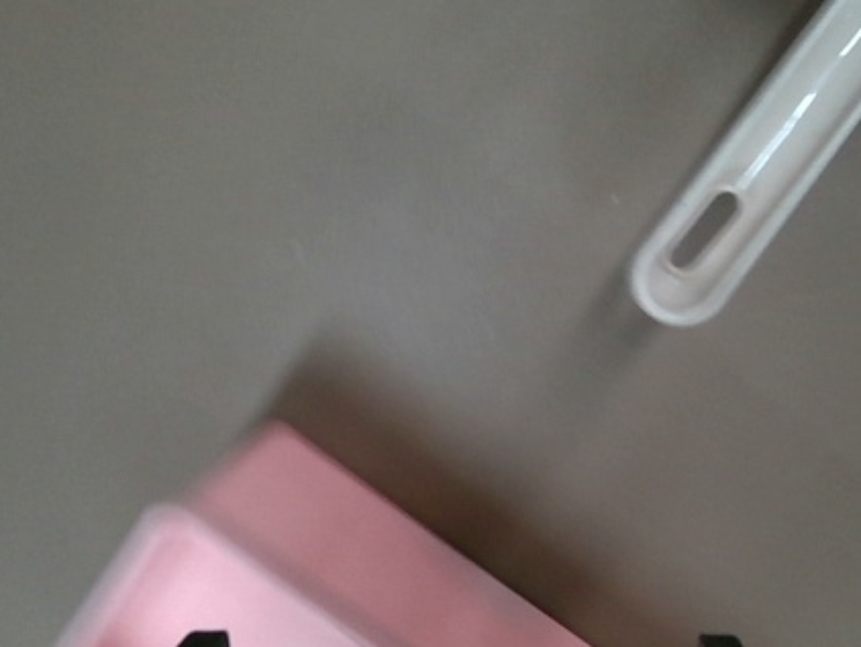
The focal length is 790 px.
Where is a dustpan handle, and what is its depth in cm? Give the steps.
Position in the image: (749, 184)
Opposite edges: (741, 119), (814, 175)
Size in the image = sqrt((814 - 741)^2 + (175 - 119)^2) = 92 px
Physical size: about 3.4 cm
Depth = focal length * physical size / size in the image = 790 * 3.4 / 92 = 29.2 cm
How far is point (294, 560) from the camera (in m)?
0.331
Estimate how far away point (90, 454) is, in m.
0.437
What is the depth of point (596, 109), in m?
0.330
